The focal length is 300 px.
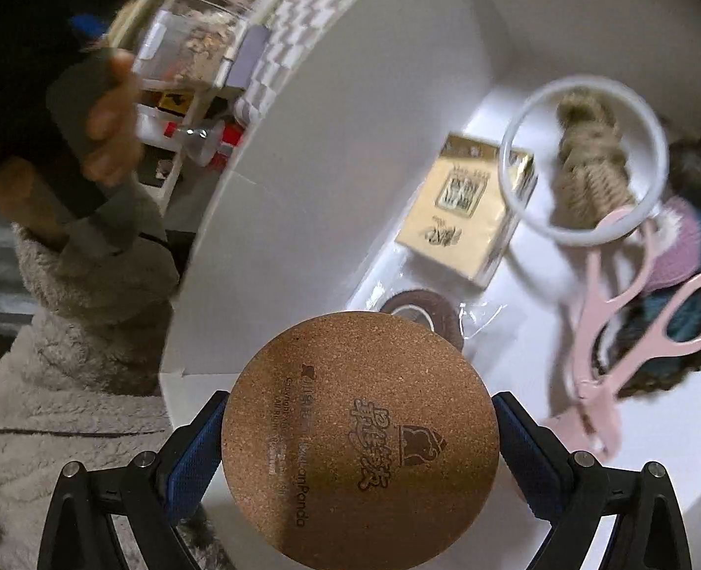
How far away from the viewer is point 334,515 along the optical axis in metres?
0.069

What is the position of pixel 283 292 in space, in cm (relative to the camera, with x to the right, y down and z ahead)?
(-4.0, 0.4, 17.9)

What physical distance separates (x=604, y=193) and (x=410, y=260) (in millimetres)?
119

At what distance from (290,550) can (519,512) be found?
0.124 metres

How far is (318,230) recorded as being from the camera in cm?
16.8

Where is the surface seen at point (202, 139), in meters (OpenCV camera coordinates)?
(-0.278, -0.276, 0.477)

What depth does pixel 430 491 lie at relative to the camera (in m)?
0.073

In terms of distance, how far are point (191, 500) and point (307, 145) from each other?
0.146 m

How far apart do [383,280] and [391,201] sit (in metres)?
0.051

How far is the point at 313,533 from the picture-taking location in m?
0.065

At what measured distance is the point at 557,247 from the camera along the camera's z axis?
0.125m

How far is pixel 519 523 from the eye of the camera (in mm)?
105

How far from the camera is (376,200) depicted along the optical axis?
0.588 ft

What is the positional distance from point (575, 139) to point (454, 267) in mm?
83

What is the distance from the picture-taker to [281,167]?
0.434ft

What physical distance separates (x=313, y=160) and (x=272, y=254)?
0.054 metres

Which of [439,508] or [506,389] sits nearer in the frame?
[439,508]

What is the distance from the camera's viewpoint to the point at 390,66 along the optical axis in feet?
0.411

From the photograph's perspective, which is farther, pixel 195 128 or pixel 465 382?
pixel 195 128

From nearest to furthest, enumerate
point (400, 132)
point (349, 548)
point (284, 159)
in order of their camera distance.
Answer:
point (349, 548)
point (284, 159)
point (400, 132)

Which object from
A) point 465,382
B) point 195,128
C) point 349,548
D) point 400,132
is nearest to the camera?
point 349,548

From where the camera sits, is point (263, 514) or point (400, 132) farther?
point (400, 132)

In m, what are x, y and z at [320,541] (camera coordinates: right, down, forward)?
(-0.010, 0.073, 0.064)
